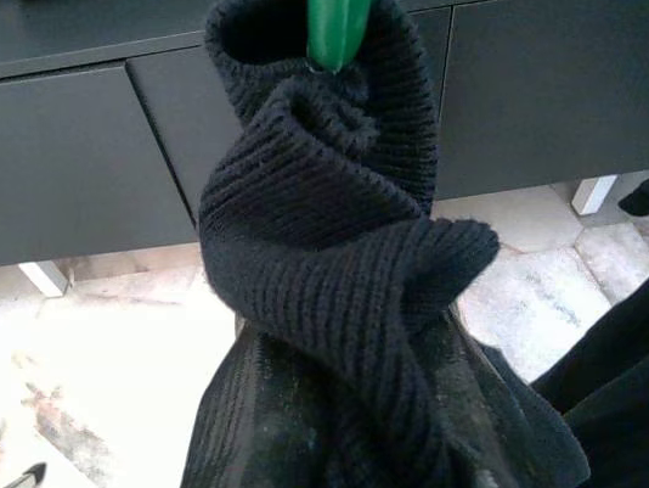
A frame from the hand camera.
In this image, the depth of pixel (46, 129) is roughly 57.9 centimetres.
The picture puts pixel (159, 420) at a depth of 80.6 centimetres.
The segment joining pixel (95, 43) and pixel (549, 66) has a length of 51.1 centimetres.
Pixel (158, 331) and pixel (46, 129) sit about 45.2 centimetres from each other.
The estimated depth of pixel (549, 66) from the camera is 58.6 centimetres.
From where the picture was taken, pixel (287, 108) is about 6.6 centimetres away.
